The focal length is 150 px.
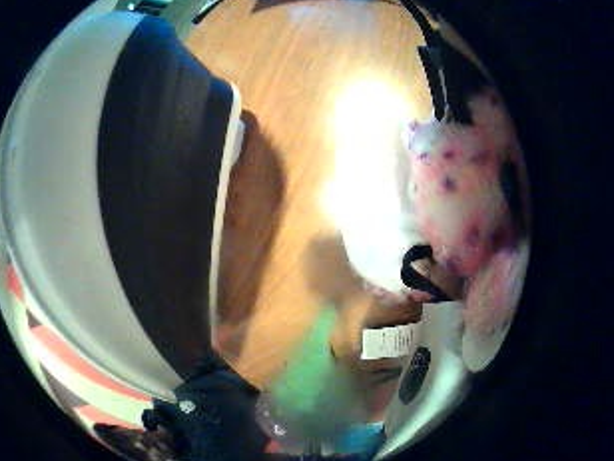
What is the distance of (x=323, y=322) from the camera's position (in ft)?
0.378

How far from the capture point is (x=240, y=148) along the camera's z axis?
9.8 cm

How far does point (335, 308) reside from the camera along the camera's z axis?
110 mm

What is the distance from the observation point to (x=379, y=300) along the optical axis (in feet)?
0.326

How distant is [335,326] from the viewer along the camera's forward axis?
11.3 cm
